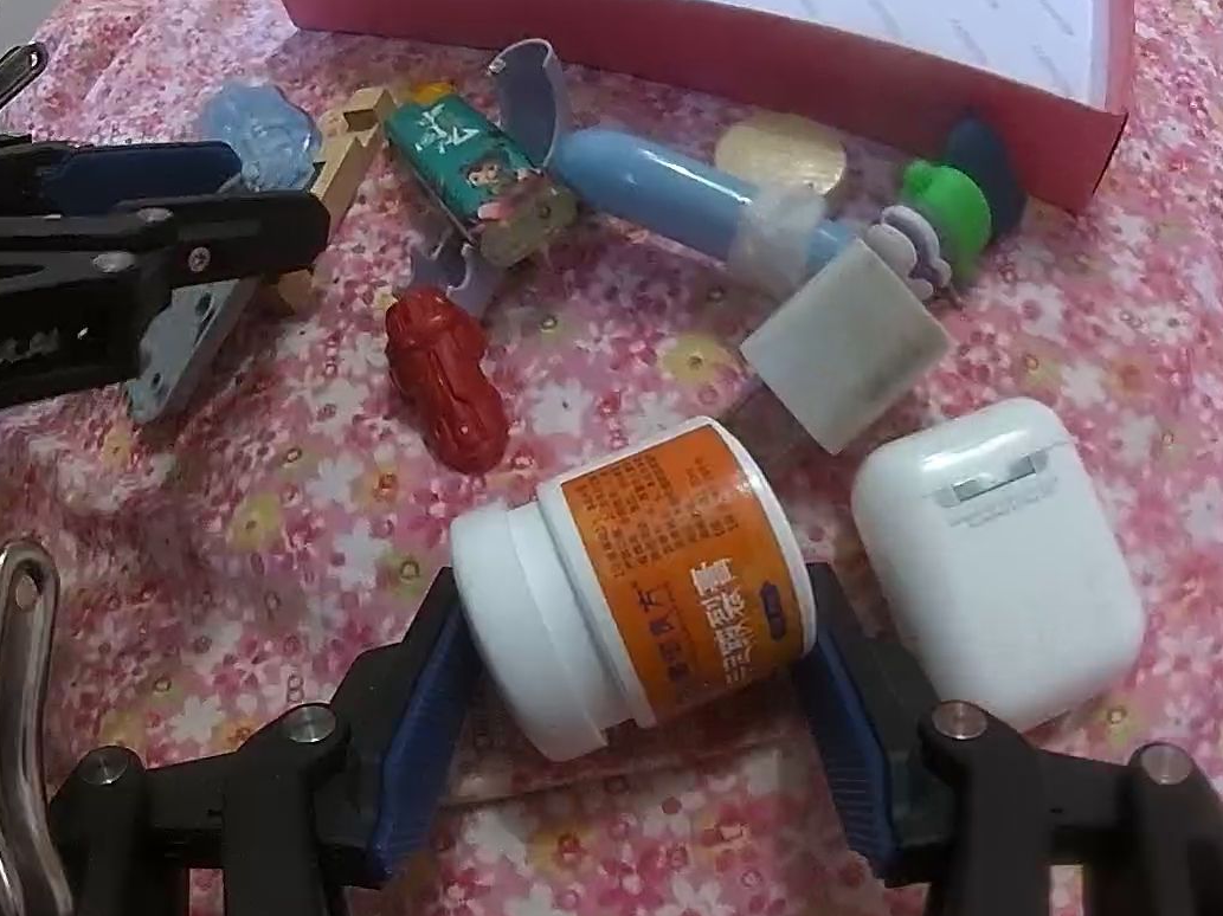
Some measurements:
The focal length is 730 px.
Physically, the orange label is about 3.4cm in length.
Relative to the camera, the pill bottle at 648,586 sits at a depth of 8.8cm.
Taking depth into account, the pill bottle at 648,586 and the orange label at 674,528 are 0.8cm apart.
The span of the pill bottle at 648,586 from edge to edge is 4.3cm.
